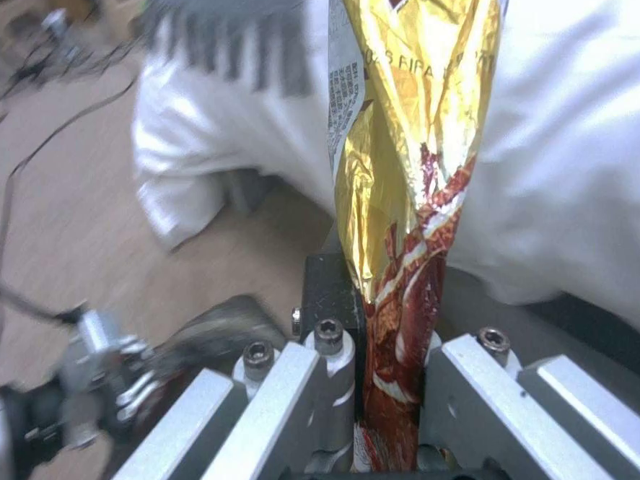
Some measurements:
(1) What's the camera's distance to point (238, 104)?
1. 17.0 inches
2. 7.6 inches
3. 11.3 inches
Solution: 1. 17.0 inches
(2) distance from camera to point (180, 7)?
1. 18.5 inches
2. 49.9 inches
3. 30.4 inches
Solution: 1. 18.5 inches
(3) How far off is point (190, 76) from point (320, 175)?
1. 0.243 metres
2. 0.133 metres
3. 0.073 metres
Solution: 1. 0.243 metres
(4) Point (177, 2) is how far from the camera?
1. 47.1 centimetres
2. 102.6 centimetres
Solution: 1. 47.1 centimetres
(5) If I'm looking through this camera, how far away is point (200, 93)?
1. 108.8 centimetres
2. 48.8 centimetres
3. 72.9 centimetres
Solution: 2. 48.8 centimetres
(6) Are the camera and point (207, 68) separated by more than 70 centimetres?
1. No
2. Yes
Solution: 1. No
